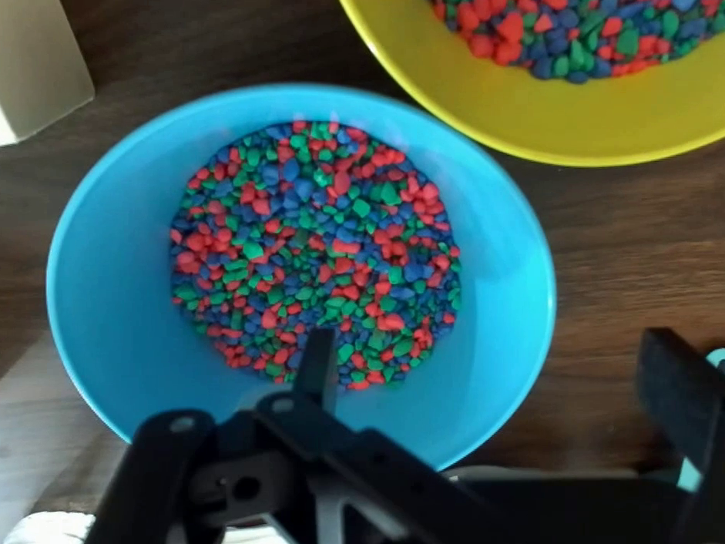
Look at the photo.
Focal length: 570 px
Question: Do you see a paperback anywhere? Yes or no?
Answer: no

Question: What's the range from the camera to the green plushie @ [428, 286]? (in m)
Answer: I can't tell, because I don't see any green plushie.

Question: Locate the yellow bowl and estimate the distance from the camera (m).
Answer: [579, 123], 0.18 meters

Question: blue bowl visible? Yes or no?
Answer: yes

